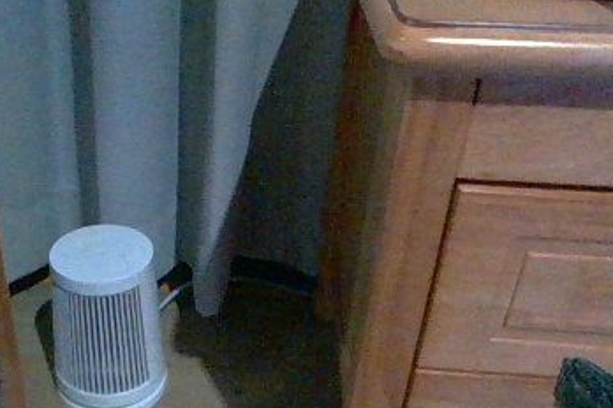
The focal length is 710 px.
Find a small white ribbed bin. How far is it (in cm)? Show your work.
Location: (106, 324)
Edge pixels: (53, 325), (159, 321)
Apparent size = √((159 − 53)² + (325 − 321)²) = 106 px
Real size ≈ 11.4 cm
Depth = focal length × real size / apparent size = 710 × 11.4 / 106 = 76.4 cm
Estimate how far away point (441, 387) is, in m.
0.490
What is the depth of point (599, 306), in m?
0.435
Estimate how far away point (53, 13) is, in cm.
76.6
